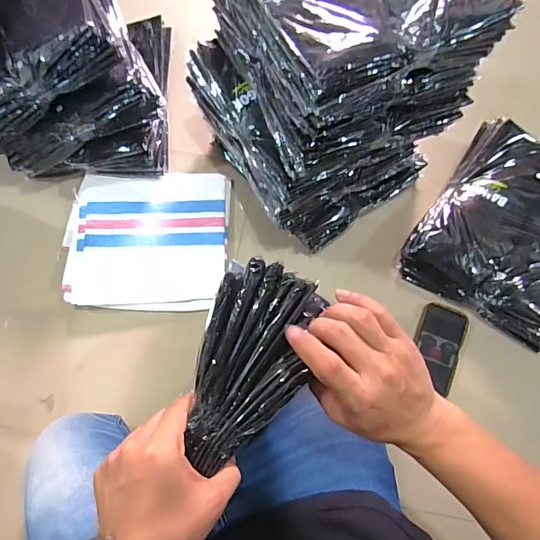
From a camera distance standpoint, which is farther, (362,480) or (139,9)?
(139,9)

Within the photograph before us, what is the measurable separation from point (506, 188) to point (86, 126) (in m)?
0.768

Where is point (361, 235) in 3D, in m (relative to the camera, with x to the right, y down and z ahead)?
(0.175, -0.063, 0.877)

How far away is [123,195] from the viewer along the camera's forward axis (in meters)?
0.864

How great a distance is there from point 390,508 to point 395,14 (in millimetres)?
558

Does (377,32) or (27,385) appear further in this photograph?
(27,385)

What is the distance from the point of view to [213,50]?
75.2 centimetres

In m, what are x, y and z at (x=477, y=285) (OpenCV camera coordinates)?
(0.365, 0.032, 0.804)

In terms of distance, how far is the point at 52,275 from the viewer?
82.0cm

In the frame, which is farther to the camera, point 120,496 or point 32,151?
point 32,151

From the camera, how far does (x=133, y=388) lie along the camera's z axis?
30.62 inches

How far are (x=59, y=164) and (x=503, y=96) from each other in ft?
3.077

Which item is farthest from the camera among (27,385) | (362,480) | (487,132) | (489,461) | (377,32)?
(487,132)

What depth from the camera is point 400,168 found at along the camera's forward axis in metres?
0.833

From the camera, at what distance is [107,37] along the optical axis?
711 mm

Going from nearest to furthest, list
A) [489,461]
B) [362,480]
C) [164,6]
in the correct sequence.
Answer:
[489,461] → [362,480] → [164,6]

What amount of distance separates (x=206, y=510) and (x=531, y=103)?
105.5cm

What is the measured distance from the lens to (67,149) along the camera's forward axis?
81.1 cm

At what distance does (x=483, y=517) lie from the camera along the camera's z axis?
343 mm

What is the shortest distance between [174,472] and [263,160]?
1.723 ft

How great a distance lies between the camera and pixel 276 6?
552 millimetres

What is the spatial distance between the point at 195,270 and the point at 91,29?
41.7 cm

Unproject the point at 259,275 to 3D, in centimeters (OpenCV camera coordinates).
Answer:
(-1.0, 0.6, 35.9)
